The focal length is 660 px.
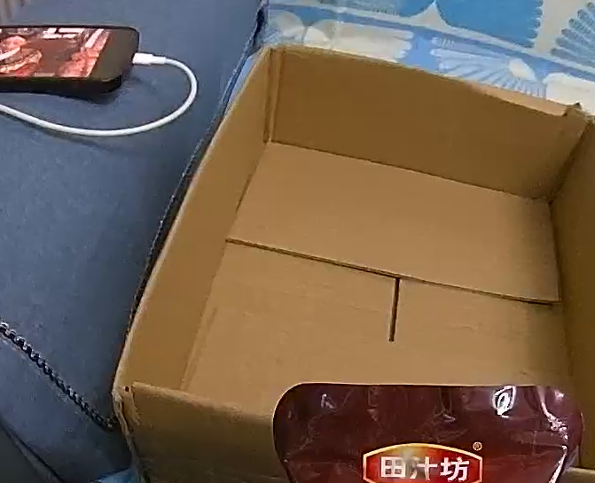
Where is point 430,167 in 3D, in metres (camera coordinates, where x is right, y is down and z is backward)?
(0.117, -0.067, -0.582)

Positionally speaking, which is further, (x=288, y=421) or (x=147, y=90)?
(x=147, y=90)

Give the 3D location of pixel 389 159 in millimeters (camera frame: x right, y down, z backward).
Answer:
(80, -73, -584)

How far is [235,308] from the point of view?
1.512 feet

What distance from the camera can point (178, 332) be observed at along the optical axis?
15.62 inches

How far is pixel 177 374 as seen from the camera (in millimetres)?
402

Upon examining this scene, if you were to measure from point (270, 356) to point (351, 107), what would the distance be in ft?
0.772

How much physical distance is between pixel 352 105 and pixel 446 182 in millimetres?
110

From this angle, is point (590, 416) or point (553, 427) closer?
point (553, 427)

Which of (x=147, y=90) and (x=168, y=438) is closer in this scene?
(x=168, y=438)

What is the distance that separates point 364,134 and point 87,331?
31.1 centimetres

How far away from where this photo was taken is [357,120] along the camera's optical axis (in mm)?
566

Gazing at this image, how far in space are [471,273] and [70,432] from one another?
1.052 feet

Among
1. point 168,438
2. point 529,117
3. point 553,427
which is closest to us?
point 553,427

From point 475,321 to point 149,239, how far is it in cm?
24.1

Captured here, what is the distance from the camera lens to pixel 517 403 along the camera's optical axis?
0.133 m

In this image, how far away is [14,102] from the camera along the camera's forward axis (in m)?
0.399

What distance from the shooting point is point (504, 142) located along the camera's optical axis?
21.40 inches

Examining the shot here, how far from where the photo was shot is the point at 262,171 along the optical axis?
0.566 metres

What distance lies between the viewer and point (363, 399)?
0.457ft

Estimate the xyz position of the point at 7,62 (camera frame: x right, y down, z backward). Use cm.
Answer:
(-20.2, -12.8, -41.3)

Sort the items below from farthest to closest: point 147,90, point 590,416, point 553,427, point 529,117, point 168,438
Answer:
1. point 529,117
2. point 147,90
3. point 590,416
4. point 168,438
5. point 553,427

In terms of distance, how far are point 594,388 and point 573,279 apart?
112mm
